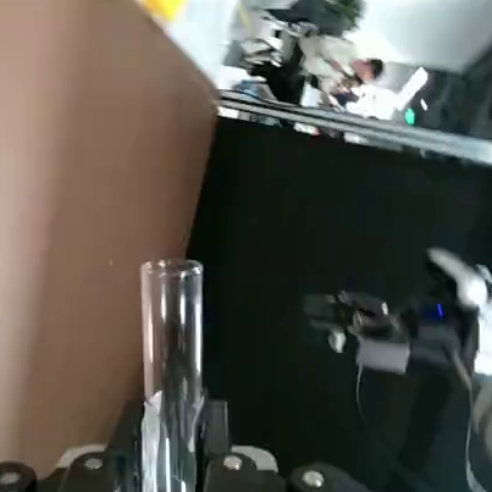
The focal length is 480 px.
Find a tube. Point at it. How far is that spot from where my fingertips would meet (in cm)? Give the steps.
Where the fingertips would meet: pixel (177, 425), depth: about 15.6 cm
Tube: pixel (171, 283), depth: about 14.2 cm
Forward = object depth - fingertip depth = 14.2 - 15.6 = -1.4 cm
Right of the fingertips: about -0.1 cm
Down from the fingertips: about -4.7 cm
Total distance = sqrt(forward^2 + right^2 + down^2) = sqrt((-1.4)^2 + (-0.1)^2 + (-4.7)^2) = 4.9 cm
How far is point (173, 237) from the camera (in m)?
1.230
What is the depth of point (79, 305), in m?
0.784
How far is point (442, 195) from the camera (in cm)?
122.3
